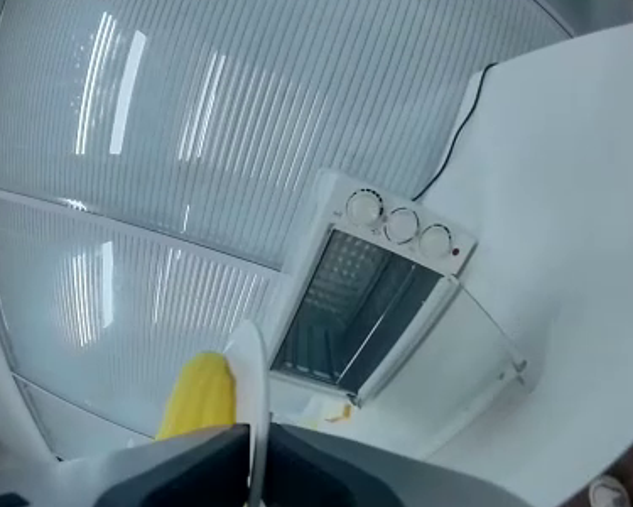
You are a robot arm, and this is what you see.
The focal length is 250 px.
Is point (x=439, y=281) or is the corn at (x=198, y=394) the farther one from the camera?
point (x=439, y=281)
Can you tell how far point (x=223, y=87) is from the camera?
around 0.549 m
Could you estimate how far point (x=432, y=293) is from the camera?
around 0.452 m
Which is nearer to the camera, would you say: point (x=135, y=168) or point (x=302, y=262)?
point (x=302, y=262)
0.4 m: is point (x=205, y=332) farther than that from the camera? Reply YES or NO.
YES
How far is point (x=61, y=154) from me, looking through this camera?
around 0.519 m
